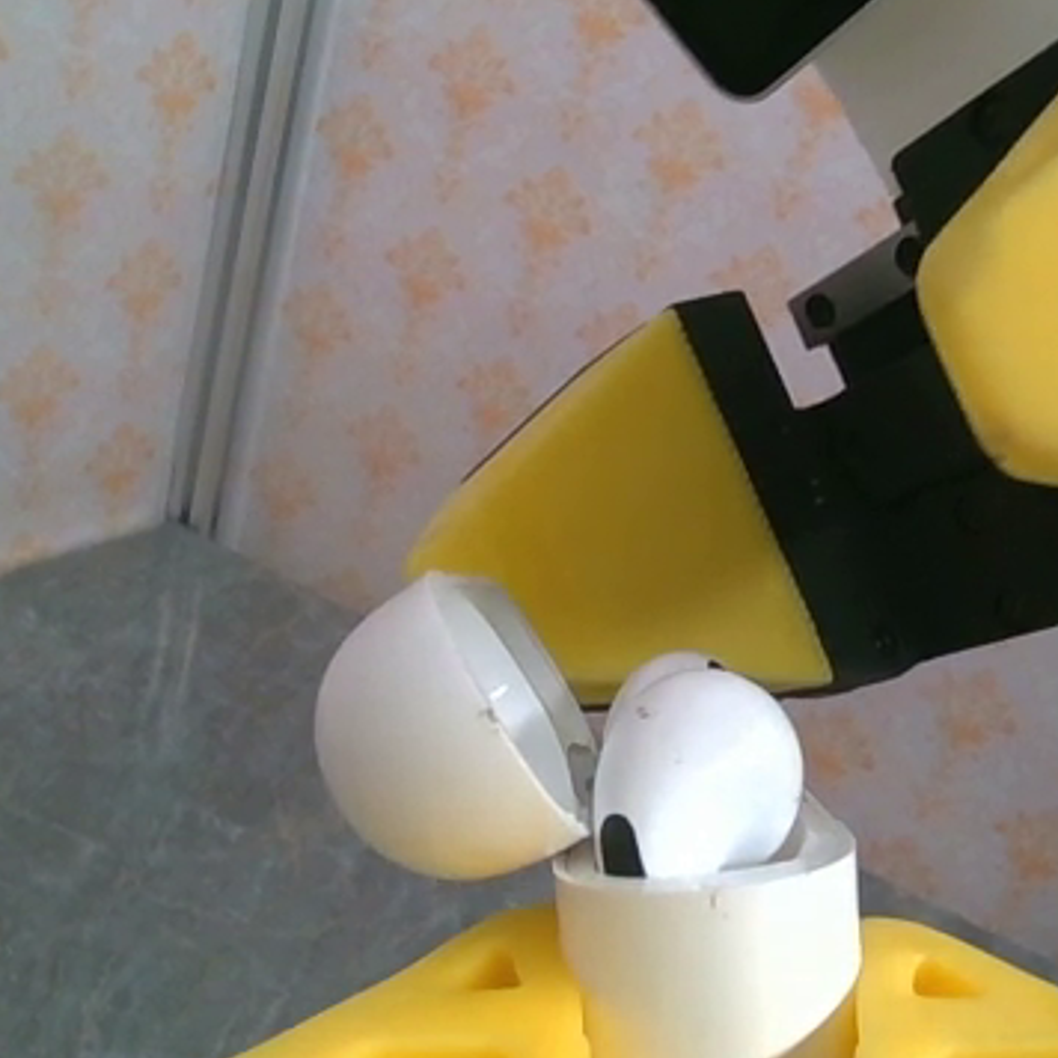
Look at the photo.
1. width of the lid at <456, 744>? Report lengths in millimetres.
18mm.
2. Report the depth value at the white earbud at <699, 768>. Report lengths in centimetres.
7.9cm.
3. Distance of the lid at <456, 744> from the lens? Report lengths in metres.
0.072m.
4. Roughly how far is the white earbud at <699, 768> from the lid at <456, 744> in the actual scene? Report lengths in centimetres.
1.6cm.
